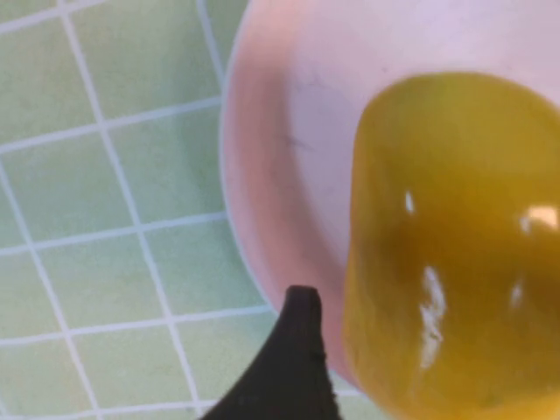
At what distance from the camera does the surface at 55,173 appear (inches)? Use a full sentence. From the look of it, the surface at 55,173 is 8.2 inches from the camera.
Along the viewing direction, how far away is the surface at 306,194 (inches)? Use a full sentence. From the lens, the surface at 306,194 is about 7.3 inches away.
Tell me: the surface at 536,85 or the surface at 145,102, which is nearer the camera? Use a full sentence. The nearer to the camera, of the surface at 536,85 and the surface at 145,102, is the surface at 536,85.
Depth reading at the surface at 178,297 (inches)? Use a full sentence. From where the picture was taken, the surface at 178,297 is about 8.4 inches away.
